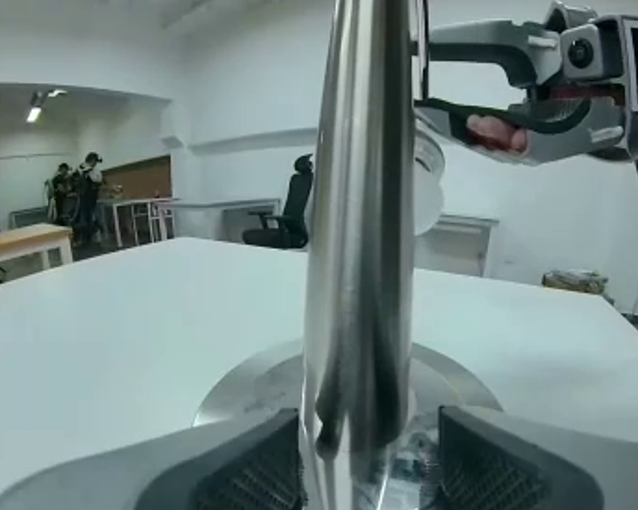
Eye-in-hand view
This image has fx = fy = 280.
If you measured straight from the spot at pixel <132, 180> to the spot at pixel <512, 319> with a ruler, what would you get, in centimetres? 573.0 centimetres
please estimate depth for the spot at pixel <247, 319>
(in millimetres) 293 millimetres
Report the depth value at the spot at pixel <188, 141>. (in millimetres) 3637 millimetres
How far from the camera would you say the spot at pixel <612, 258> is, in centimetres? 152.2 centimetres
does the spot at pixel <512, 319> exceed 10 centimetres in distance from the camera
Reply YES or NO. YES
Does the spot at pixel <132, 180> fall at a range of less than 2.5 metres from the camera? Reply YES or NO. NO
